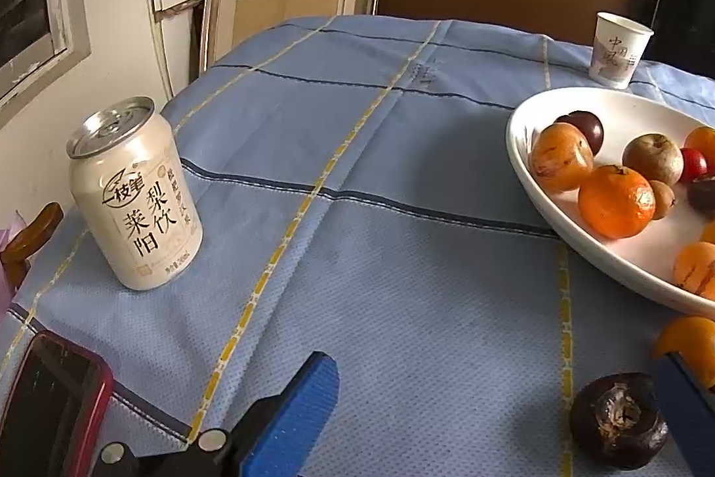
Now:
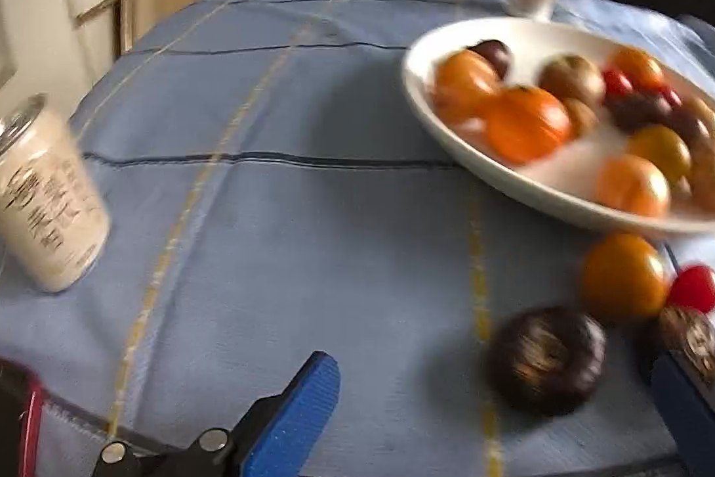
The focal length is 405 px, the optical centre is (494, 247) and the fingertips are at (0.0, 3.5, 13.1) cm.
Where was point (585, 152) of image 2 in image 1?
[665, 231]
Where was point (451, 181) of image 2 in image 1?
[546, 248]
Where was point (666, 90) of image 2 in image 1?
out of view
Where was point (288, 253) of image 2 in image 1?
[387, 295]
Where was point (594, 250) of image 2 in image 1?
[668, 327]
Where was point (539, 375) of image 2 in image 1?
[616, 433]
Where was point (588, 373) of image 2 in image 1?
[657, 434]
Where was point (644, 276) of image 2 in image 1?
[710, 353]
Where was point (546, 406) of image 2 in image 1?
[619, 460]
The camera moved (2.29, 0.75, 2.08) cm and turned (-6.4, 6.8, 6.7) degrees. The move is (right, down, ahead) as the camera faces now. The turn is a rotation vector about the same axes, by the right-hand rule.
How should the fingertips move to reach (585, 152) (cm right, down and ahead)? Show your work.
Same point in image 1: (665, 231)
Lens distortion: too large to triangulate
Estimated depth ~ 24.8 cm
Right of the camera ~ 5.8 cm
Down from the camera ~ -6.0 cm
Offset = (right, down, depth) - fingertips = (5.8, -6.0, 24.8) - (0.0, 3.5, 13.1) = (5.8, -9.5, 11.7) cm
If I closed now, would that point be between the fingertips? no
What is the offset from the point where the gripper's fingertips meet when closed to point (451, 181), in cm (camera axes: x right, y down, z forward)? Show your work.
Same point in image 1: (546, 248)
Lens distortion: small
With the camera's turn undone = (546, 248) rotated by (6.4, -6.8, -6.7) degrees = (495, 200)
Parallax in x = 495 - 451 = 44 px
Pixels from centre = 495 - 494 = 1 px
Depth = (focal length * move right - pixels from centre * move ahead) / parallax = (405 * 2.29 - 1 * 2.08) / 44 = (927.45 - 2.08) / 44 = 925.37 / 44 = 21.0 cm
Right of the camera = (x - centre x) * depth / focal length = (451 - 494) * 21.0 / 405 = -2.2 cm
Down from the camera = (y - centre y) * depth / focal length = (181 - 247) * 21.0 / 405 = -3.4 cm
Offset = (right, down, depth) - fingertips = (-2.2, -3.4, 21.0) - (0.0, 3.5, 13.1) = (-2.2, -6.9, 7.9) cm
If I closed now, would that point be between the fingertips? no
